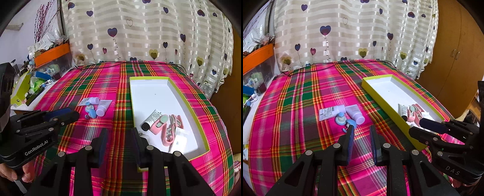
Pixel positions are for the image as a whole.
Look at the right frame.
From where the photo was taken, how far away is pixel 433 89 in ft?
2.876

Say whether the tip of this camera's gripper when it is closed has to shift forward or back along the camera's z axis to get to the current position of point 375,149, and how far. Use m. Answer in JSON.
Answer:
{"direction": "back", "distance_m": 0.055}

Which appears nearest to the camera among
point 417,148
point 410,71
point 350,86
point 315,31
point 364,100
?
point 417,148

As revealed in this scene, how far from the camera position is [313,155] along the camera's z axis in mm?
61

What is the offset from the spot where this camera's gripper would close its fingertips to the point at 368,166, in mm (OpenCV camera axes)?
(10, 83, 16)

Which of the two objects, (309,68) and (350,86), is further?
(309,68)

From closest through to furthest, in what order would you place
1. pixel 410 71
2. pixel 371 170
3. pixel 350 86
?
pixel 371 170, pixel 350 86, pixel 410 71

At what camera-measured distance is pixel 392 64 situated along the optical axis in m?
0.724

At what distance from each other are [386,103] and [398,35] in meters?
0.644

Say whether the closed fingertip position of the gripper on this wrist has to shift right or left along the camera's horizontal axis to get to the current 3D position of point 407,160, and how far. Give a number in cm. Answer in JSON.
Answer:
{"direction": "right", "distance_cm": 3.7}

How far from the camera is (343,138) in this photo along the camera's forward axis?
9.1 cm

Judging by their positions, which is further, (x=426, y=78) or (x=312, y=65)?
(x=426, y=78)

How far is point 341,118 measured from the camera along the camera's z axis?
199 millimetres

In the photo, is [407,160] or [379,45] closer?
[407,160]

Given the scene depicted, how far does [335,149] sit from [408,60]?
93.6 cm

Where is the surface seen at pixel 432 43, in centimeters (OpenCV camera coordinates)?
(73.0, -63.4, 61.9)

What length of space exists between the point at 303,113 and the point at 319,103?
55 millimetres

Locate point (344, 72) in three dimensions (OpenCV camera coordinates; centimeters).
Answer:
(-8.6, -14.7, 41.2)

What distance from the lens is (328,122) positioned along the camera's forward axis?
20.7 cm

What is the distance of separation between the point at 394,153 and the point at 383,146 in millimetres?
13

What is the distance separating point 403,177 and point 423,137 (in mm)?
85

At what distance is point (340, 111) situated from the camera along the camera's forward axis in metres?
0.215

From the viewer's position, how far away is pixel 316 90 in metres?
0.289

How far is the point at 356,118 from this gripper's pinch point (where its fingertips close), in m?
0.072

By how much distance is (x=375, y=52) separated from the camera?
630 mm

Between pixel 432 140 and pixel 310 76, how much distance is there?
1.515 feet

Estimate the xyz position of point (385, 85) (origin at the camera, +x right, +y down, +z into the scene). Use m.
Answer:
(0.090, -0.070, 0.354)
